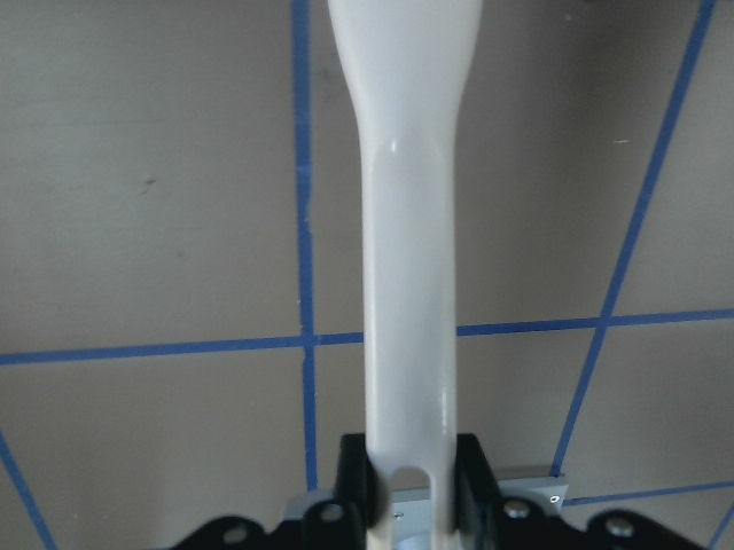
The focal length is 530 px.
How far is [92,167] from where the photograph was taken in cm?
31.6

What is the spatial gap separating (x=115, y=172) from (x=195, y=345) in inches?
5.47

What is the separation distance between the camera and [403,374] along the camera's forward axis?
133 millimetres

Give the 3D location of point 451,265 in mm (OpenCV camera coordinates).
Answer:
(20, -2, 135)

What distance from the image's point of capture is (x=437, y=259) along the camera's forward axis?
131 millimetres

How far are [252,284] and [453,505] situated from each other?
262 millimetres

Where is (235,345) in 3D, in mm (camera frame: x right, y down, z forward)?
(-104, 56, 398)

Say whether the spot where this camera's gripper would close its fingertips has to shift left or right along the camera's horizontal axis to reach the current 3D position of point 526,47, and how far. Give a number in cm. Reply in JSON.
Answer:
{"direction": "right", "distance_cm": 7.9}

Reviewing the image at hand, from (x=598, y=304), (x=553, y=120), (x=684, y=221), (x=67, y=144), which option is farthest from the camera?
(x=598, y=304)

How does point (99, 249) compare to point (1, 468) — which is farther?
point (1, 468)

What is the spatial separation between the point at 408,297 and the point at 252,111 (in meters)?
0.221

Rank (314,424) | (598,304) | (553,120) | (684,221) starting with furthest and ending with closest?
(314,424)
(598,304)
(684,221)
(553,120)

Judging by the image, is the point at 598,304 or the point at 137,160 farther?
the point at 598,304

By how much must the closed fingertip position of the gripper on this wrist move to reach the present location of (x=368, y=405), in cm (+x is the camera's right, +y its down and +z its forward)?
(-1.2, -2.5, -2.2)

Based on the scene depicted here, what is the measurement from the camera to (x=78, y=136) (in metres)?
0.306

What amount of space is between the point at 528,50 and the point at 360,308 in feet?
0.672

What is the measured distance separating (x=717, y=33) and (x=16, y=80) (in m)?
0.407

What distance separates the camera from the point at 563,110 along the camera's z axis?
33.4 centimetres

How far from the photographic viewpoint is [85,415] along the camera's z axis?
1.357 feet

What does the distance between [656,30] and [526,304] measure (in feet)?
0.662

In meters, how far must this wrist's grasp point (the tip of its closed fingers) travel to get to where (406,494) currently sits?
0.009

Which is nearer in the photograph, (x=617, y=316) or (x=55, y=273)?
(x=55, y=273)

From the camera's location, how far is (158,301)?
370 millimetres

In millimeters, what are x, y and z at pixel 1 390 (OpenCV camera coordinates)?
(-278, 89, 393)

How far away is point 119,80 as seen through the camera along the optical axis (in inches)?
11.55

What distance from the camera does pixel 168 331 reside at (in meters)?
0.384

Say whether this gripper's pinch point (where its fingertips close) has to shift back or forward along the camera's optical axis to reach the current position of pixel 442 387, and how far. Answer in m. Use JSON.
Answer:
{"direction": "back", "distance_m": 0.026}
